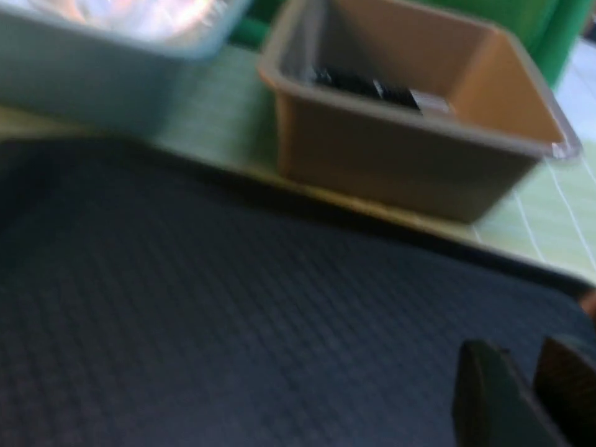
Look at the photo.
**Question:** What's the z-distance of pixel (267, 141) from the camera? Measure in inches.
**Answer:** Roughly 18.8 inches.

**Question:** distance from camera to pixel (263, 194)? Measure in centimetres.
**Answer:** Roughly 39.9 centimetres.

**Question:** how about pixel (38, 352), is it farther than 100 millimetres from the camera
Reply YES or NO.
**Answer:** YES.

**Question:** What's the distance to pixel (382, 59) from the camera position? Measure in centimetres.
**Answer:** Roughly 60.9 centimetres.

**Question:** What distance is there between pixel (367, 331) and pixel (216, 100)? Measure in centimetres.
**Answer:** Roughly 28.5 centimetres.

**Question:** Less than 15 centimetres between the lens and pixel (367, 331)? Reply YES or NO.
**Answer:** NO.

